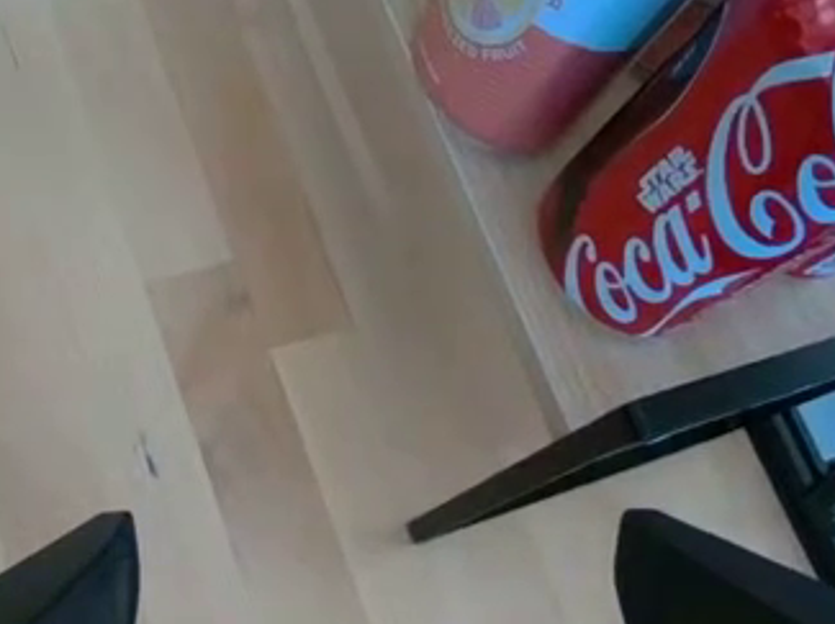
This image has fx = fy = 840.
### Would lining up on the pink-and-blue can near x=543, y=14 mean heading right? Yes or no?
Yes

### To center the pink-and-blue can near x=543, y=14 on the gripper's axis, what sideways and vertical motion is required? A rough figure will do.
6 cm to the right, 8 cm up

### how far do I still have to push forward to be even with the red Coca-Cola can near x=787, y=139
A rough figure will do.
10 cm

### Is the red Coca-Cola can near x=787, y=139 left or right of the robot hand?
Right

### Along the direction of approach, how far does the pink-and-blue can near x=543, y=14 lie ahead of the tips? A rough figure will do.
15 cm

